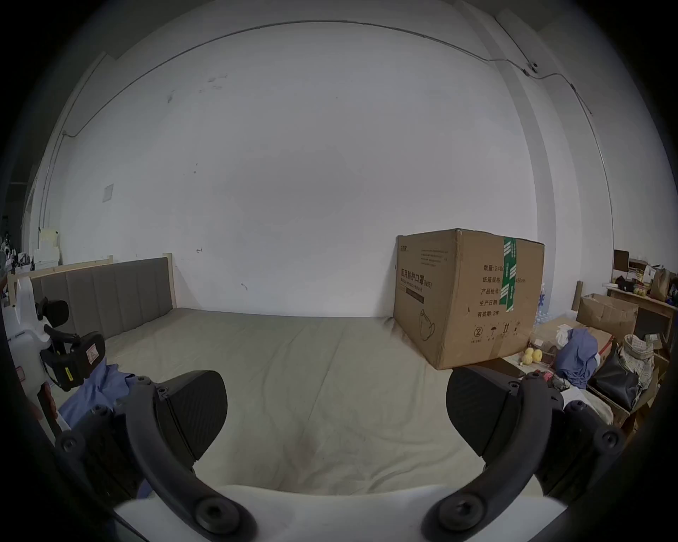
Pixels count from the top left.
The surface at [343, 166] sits 108.8 cm from the camera.
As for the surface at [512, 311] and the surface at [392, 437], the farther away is the surface at [512, 311].
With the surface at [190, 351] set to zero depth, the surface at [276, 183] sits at 46.8 cm.
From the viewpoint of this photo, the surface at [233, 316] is 106.9 cm away.
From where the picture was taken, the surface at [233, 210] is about 108.4 cm away.
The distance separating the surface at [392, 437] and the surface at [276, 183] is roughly 126.0 cm.
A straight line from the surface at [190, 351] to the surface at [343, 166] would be 121.9 cm long.
